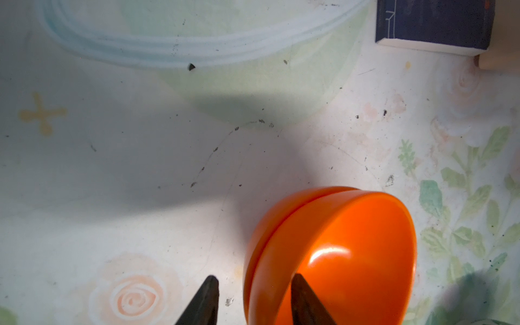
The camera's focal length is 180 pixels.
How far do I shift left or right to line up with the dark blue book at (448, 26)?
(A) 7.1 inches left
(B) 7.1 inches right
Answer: (B) 7.1 inches right
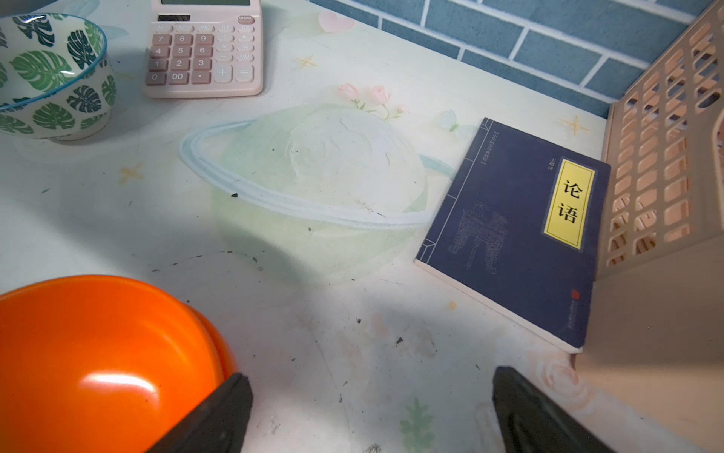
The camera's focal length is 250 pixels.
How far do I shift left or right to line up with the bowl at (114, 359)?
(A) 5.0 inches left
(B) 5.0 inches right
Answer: (A) 5.0 inches left
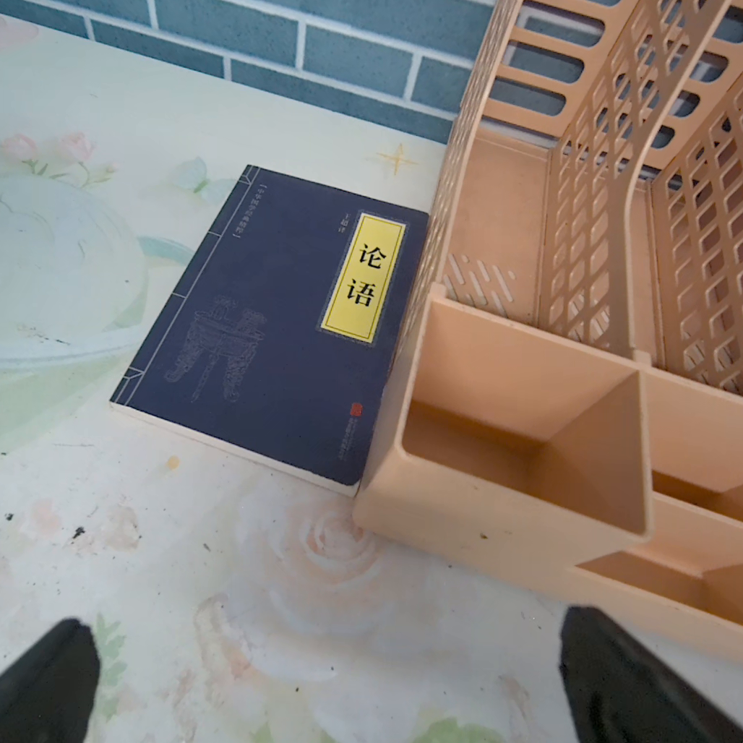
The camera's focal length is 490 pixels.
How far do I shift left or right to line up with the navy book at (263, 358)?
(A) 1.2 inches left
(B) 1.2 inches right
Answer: (A) 1.2 inches left
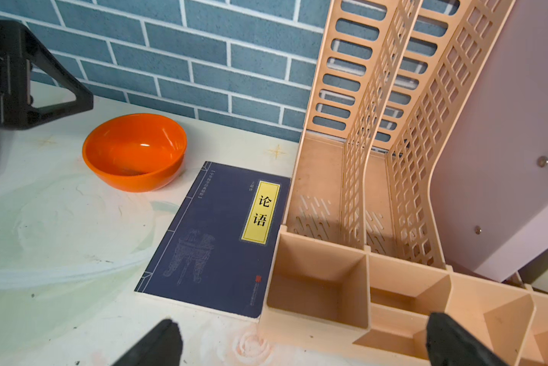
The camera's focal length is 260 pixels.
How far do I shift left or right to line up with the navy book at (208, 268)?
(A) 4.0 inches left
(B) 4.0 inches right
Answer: (A) 4.0 inches left
